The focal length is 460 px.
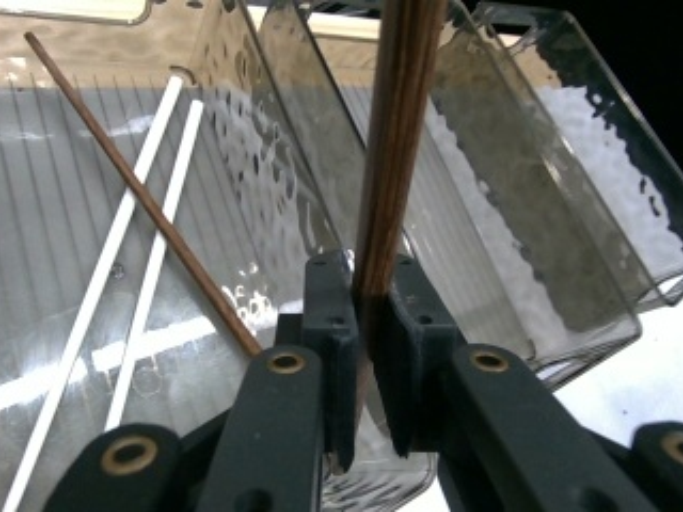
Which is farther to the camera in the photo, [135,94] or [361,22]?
[361,22]

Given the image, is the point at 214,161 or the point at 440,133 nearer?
the point at 214,161

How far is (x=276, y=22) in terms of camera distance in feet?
0.868

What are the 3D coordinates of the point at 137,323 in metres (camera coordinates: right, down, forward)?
(-0.094, 0.031, 0.208)

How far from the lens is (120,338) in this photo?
0.204 meters

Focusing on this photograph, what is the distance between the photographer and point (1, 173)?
0.680 feet

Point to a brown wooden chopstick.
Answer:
(398, 161)

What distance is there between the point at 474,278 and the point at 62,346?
0.864ft

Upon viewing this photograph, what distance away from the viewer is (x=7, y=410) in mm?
174

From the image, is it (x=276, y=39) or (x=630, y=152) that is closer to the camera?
(x=276, y=39)

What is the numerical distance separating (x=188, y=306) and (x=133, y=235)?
1.76 inches

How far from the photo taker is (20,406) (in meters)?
0.176

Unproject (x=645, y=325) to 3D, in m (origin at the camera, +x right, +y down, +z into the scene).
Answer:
(0.277, 0.064, 0.434)

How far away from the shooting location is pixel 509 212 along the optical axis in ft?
1.114

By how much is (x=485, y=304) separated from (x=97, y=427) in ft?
0.838

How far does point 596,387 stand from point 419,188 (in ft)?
0.675

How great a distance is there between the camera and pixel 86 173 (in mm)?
227

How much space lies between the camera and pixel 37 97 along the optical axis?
0.230 metres
